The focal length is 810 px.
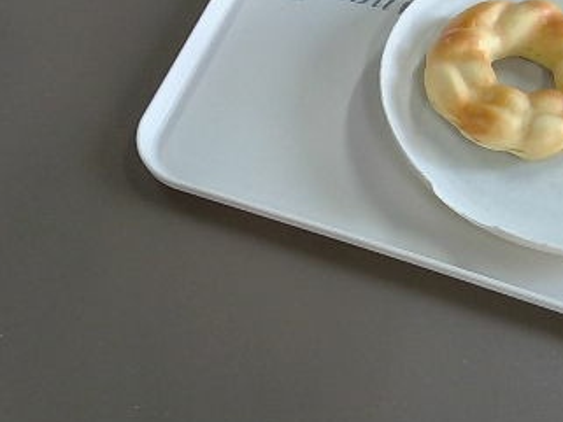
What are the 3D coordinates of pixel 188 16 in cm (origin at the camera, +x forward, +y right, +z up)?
(49.9, -5.8, 12.1)

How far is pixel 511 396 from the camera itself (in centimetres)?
37.7

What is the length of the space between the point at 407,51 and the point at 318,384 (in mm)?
198

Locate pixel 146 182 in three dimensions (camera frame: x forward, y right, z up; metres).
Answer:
(0.436, -0.073, 0.015)

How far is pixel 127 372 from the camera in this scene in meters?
0.382

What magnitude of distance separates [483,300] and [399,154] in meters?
0.092

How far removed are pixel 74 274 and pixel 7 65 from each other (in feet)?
0.493

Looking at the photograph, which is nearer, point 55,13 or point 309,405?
point 309,405

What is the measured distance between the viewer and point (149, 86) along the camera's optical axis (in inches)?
18.52

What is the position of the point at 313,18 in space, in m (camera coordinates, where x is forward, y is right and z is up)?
(0.495, 0.019, 0.118)

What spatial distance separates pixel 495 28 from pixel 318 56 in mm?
101

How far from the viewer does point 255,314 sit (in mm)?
397

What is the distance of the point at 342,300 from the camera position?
401mm

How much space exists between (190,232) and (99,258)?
0.159 ft

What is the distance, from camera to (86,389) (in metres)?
0.378

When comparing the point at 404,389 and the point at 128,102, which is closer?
the point at 404,389

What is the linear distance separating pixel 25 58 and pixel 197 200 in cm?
14.8

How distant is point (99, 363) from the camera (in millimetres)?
384

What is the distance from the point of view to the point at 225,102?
1.517 ft

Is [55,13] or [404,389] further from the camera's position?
[55,13]

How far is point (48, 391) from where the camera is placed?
1.237 feet
